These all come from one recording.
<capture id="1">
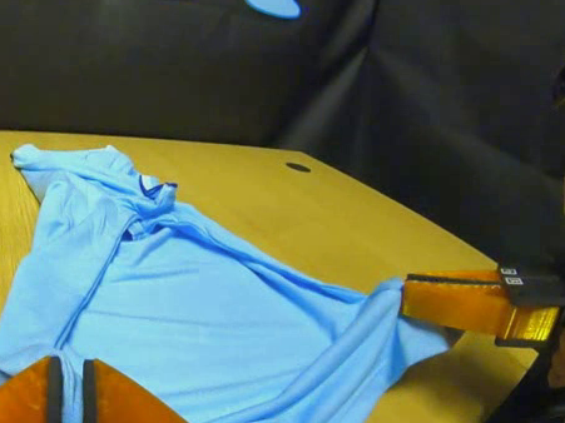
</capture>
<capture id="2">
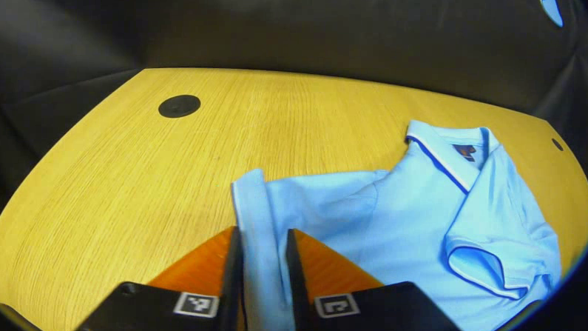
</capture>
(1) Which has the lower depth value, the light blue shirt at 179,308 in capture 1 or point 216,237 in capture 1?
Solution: That's the light blue shirt at 179,308 in capture 1.
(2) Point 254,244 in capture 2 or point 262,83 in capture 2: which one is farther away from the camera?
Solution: I think point 262,83 in capture 2.
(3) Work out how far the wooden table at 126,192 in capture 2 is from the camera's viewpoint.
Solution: It's 5.8 inches away.
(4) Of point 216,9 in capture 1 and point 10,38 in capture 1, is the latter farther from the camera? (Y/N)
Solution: N
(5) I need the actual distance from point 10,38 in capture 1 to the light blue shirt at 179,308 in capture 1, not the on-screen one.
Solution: It's about 21.9 inches.
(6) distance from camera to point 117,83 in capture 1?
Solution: Maybe 24.5 inches.
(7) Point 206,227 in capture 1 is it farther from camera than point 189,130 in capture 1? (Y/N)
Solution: N
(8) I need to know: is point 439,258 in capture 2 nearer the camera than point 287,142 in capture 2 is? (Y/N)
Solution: Y
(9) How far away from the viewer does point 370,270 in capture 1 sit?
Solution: That's 17.3 inches.
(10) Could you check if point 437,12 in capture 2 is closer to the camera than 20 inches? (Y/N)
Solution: Y
